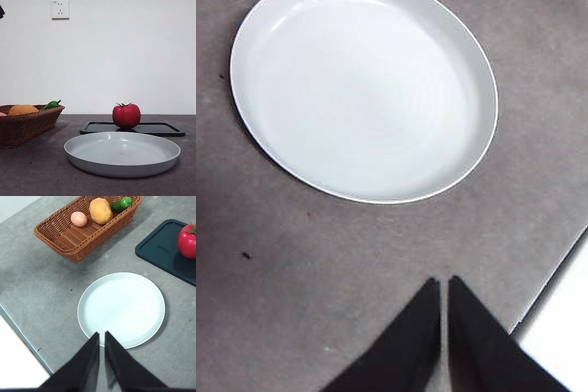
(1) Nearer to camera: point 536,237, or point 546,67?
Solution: Point 536,237.
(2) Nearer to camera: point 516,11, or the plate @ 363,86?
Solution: The plate @ 363,86.
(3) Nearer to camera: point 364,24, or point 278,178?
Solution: Point 278,178.
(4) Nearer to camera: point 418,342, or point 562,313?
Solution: Point 418,342.
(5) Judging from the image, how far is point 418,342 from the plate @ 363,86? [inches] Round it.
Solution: Approx. 11 inches.
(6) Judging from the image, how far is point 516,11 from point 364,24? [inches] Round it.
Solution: Approx. 6 inches.
